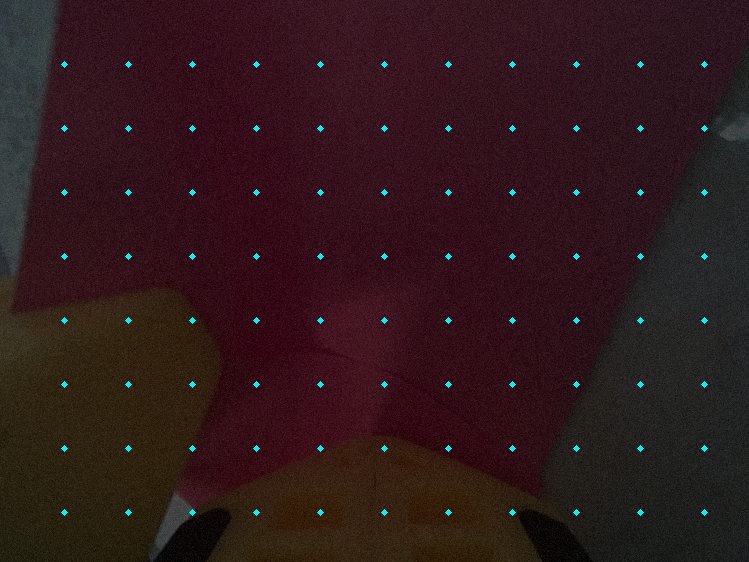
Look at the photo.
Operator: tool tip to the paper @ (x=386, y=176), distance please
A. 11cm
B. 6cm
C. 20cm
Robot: B.
